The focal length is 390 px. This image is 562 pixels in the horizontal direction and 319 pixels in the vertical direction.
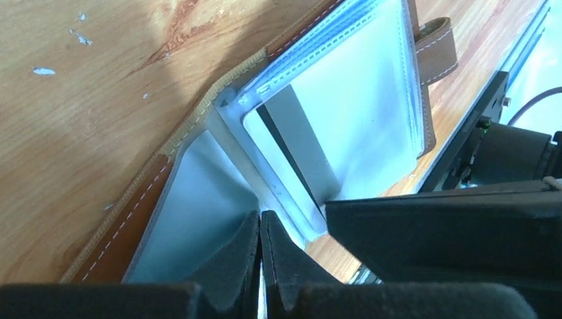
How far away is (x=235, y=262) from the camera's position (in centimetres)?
9.0

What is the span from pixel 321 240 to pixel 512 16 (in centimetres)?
33.7

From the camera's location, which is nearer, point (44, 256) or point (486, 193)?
point (44, 256)

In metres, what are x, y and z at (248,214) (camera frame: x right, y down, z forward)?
(-0.011, 0.019, 0.133)

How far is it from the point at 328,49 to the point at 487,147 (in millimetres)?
294

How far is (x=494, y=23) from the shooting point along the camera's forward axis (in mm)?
349

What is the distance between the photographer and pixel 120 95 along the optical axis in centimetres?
9.4

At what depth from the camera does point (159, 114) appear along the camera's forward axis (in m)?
0.105

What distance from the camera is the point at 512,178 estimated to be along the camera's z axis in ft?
1.149

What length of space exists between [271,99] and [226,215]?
0.142 feet

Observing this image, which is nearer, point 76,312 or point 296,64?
point 76,312

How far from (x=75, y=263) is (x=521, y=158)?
1.190 ft

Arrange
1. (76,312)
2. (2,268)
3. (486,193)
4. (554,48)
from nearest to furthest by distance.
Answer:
(76,312) < (2,268) < (486,193) < (554,48)

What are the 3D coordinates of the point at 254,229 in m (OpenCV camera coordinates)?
(-0.008, 0.021, 0.118)

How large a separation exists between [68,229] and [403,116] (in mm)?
126

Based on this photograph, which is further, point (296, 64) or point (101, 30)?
point (296, 64)

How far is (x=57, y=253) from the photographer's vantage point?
93 mm

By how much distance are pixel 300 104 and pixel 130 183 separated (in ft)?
0.192

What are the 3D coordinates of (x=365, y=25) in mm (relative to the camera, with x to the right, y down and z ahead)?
(27, -43, 126)

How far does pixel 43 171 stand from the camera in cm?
8.5

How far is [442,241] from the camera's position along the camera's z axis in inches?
5.15

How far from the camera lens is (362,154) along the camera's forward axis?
0.158m

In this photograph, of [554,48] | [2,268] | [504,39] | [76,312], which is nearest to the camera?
[76,312]
